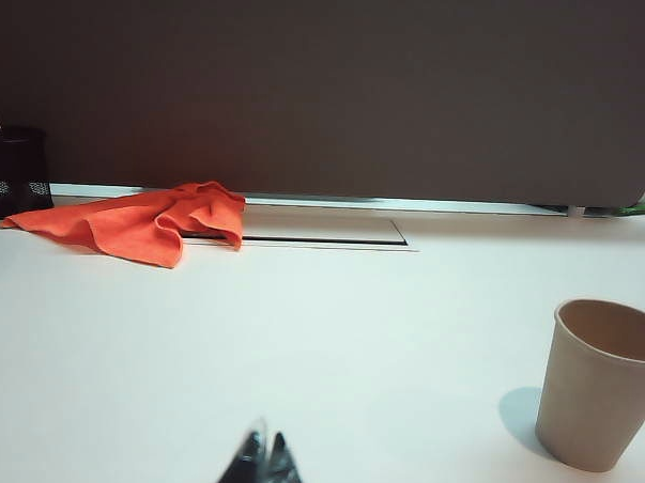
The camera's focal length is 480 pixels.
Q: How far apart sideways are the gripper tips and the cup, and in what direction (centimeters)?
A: 17.3 centimetres right.
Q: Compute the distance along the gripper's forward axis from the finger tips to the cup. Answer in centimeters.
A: ~15.1 centimetres.
